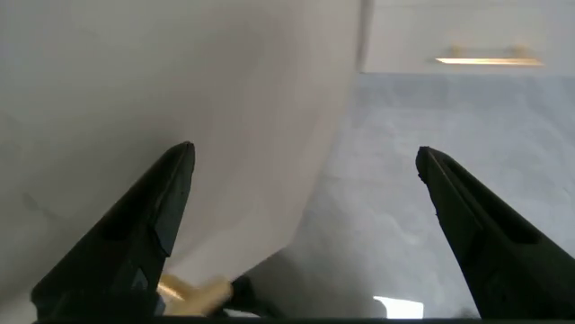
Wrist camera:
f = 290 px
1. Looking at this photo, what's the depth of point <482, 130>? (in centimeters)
approximately 65.2 cm
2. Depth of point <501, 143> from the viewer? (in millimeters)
approximately 641 mm
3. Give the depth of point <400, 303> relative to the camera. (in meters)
approximately 0.650 m
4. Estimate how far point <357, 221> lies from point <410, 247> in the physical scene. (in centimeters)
approximately 12.8 cm
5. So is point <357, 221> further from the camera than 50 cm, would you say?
yep
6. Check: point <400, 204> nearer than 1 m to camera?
yep
